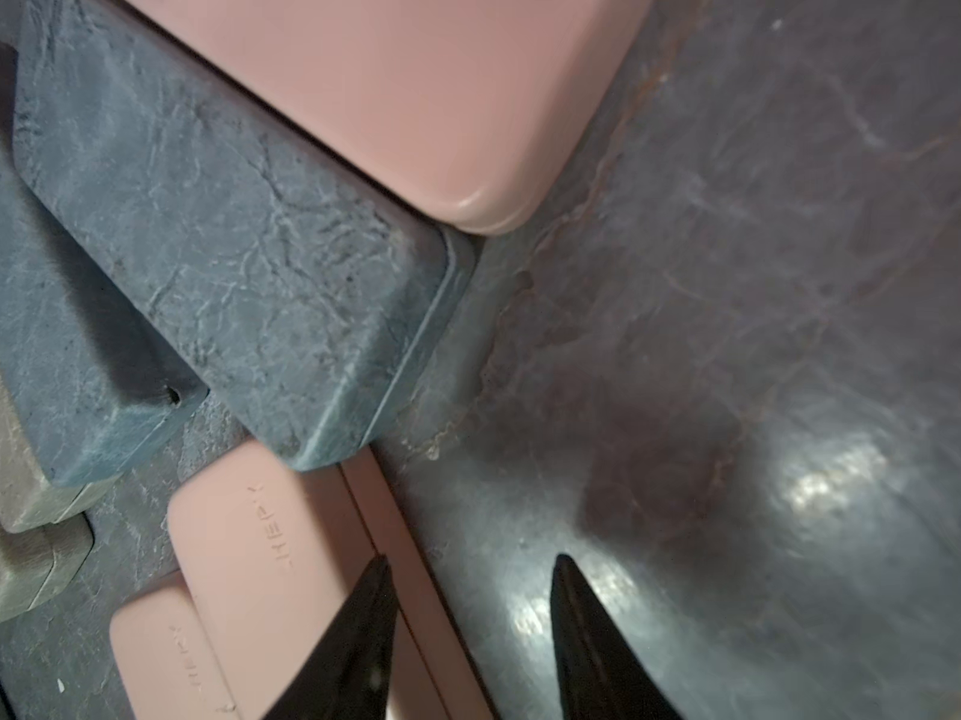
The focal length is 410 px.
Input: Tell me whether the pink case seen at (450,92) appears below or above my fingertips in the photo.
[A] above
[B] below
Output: [A]
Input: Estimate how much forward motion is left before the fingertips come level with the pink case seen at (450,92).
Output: 1.1 inches
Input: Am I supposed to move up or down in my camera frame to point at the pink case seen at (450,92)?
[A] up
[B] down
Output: [A]
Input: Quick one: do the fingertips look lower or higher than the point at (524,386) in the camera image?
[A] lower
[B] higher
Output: [A]
